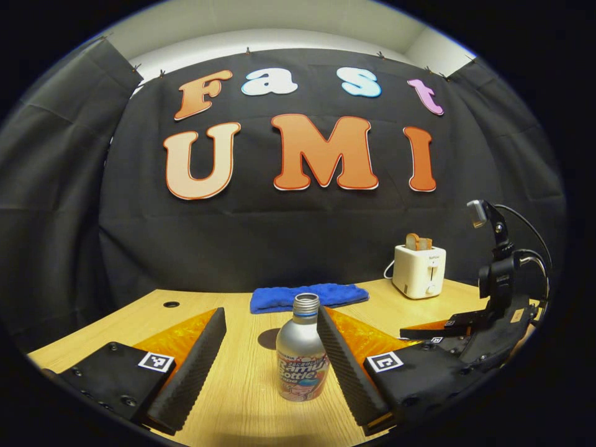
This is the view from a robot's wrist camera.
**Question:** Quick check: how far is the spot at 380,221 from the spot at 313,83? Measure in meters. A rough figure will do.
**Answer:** Roughly 0.72 m in a straight line.

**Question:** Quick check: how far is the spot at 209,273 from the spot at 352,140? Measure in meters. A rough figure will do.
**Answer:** Roughly 0.75 m in a straight line.

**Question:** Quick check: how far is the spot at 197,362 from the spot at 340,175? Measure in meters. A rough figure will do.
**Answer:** Roughly 0.67 m in a straight line.

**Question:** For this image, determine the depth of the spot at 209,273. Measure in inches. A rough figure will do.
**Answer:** It's 25 in away.

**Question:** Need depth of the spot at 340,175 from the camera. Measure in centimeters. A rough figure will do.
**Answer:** The depth is 65 cm.

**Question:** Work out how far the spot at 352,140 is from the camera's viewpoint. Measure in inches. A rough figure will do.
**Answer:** It's about 26 in away.

